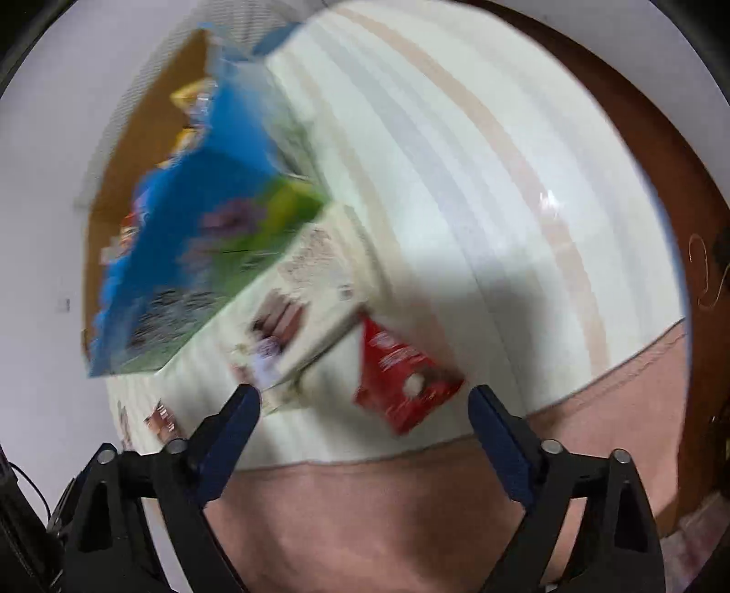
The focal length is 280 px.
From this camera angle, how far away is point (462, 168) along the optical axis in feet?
0.454

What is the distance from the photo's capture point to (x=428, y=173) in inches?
5.84

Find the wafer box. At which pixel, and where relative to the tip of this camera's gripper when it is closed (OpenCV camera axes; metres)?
(301, 310), offset (-0.036, -0.036, 0.031)

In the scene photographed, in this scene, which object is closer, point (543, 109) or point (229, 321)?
point (543, 109)

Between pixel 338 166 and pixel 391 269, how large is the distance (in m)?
0.083

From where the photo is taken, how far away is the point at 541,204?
120 mm

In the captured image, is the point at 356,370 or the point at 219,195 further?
the point at 356,370

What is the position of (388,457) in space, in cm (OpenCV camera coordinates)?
(1.7, 9.8, 16.9)

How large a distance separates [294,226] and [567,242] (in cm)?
15.6

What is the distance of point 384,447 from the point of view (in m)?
0.169

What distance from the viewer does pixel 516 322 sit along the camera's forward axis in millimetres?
134

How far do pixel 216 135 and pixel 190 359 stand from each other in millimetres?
242

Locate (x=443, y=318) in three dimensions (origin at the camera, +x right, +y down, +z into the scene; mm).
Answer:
(44, 5, 152)

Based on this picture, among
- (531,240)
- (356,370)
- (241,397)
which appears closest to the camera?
(241,397)

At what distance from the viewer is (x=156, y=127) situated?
0.710 ft

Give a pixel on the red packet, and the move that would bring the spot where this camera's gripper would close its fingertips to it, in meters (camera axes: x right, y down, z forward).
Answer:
(404, 379), offset (0.020, -0.002, 0.008)

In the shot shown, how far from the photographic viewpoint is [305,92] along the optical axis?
0.188 m

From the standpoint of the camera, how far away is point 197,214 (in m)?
0.113

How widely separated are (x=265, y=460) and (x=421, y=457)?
0.148m
